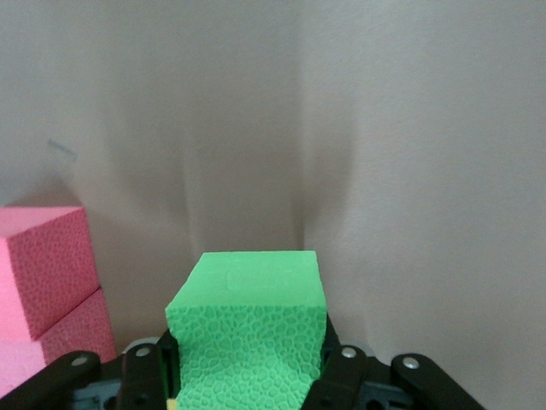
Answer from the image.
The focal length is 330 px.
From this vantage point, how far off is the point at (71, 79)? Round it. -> about 0.20 meters
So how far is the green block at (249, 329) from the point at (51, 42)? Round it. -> about 0.20 meters
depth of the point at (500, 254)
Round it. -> about 0.20 meters
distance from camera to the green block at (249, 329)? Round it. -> about 0.12 meters
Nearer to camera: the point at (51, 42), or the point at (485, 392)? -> the point at (51, 42)
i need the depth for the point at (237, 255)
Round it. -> about 0.17 meters
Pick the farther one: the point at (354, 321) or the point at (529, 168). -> the point at (354, 321)
